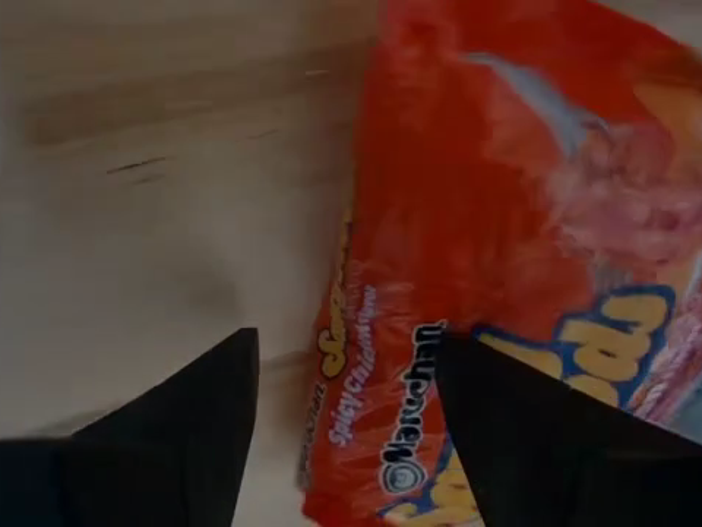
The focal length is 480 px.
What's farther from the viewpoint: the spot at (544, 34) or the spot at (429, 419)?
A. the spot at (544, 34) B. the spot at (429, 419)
B
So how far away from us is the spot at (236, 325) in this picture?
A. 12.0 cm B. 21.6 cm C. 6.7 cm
A
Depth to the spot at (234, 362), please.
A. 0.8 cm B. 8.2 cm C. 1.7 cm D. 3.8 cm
B
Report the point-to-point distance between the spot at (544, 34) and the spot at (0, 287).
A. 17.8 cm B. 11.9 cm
B
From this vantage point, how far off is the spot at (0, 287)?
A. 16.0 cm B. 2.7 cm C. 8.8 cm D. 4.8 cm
C
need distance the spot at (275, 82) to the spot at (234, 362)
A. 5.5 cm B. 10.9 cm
A
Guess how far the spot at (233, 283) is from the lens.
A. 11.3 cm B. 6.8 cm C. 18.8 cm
A
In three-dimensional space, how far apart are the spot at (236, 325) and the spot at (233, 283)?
1.3 cm
